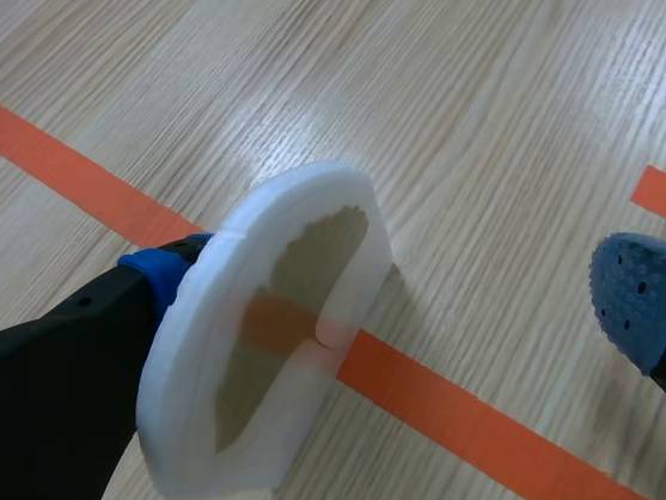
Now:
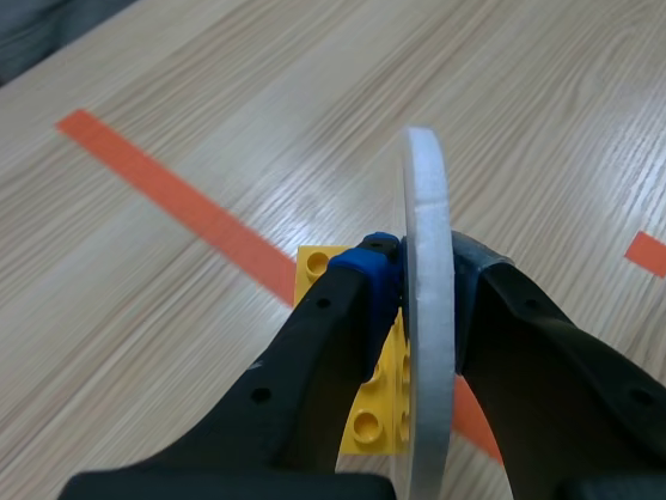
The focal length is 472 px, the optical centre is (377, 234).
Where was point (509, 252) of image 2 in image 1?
[490, 207]
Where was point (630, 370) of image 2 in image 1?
on the gripper
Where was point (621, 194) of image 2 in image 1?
[623, 119]
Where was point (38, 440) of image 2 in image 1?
out of view
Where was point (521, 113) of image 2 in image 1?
[495, 25]
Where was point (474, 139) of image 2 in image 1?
[437, 66]
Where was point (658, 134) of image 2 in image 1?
out of view
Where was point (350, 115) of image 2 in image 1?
[284, 50]
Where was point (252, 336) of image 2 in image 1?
hidden
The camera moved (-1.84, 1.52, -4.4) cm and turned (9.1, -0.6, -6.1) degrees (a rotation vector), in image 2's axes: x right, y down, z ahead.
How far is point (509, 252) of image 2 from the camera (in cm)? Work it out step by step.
Match in image 1: (490, 207)
Lens distortion: small
With the camera's turn undone = (490, 207) rotated by (-9.1, 0.6, 6.1) degrees = (494, 295)
Shift in y = 295 - 252 = 43 px
Pixels from centre = 295 - 234 = 61 px
Depth = (focal length * move down - pixels from centre * move ahead) / shift = (472 * 1.52 - 61 * (-4.4)) / 43 = (717.44 - (-268.4)) / 43 = 985.84 / 43 = 22.9 cm
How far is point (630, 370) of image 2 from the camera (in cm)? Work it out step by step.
Match in image 1: it moves with the camera, so can't triangulate
Depth ~ 7.0 cm
